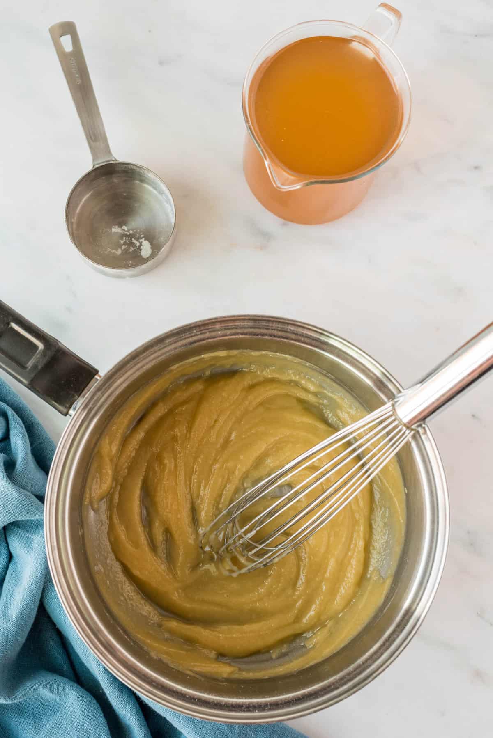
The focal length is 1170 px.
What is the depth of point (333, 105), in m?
0.62
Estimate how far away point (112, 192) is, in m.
0.66
